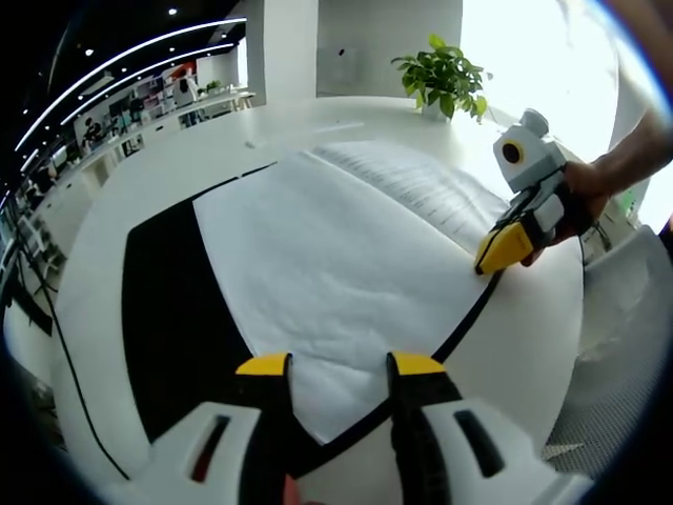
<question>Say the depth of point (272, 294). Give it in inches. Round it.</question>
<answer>6</answer>
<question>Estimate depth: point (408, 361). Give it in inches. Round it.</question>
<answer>4</answer>
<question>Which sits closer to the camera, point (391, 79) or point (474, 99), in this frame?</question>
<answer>point (474, 99)</answer>
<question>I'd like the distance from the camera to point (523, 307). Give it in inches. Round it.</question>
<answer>6</answer>
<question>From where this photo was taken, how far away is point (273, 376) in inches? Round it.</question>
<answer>3</answer>
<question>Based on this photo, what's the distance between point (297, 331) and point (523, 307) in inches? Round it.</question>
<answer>8</answer>
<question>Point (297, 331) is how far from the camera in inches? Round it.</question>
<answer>5</answer>
